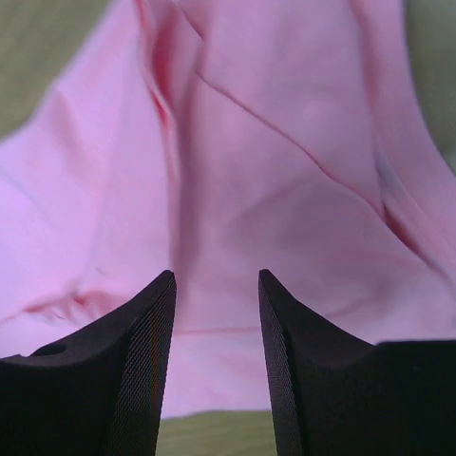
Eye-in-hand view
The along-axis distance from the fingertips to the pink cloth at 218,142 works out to 5.4 cm.
